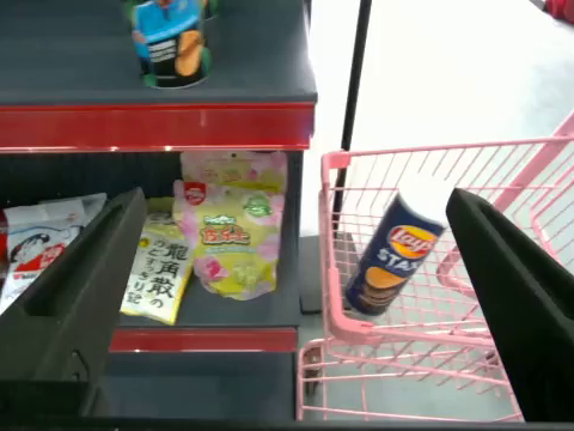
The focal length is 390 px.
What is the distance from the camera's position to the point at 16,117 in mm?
327

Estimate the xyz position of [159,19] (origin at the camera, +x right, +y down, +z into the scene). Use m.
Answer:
(-0.098, -0.150, 0.294)

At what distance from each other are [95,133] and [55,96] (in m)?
0.045

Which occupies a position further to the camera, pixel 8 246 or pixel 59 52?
pixel 8 246

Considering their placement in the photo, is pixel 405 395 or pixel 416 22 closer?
pixel 405 395

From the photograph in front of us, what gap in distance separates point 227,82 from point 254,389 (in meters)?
0.821

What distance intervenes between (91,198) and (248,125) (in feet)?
1.856

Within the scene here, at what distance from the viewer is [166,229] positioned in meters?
0.741

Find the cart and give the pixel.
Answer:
(457, 152)

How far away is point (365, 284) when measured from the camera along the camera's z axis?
51.9cm

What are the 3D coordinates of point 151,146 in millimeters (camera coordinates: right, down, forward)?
(-122, -61, 343)

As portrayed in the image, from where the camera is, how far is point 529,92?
7.684ft

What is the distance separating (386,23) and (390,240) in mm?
2759

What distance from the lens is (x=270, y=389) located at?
95.8 centimetres

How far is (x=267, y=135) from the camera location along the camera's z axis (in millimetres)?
347

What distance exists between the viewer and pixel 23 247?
0.677 metres

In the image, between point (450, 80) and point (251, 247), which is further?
point (450, 80)

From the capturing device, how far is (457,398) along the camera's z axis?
108.7cm
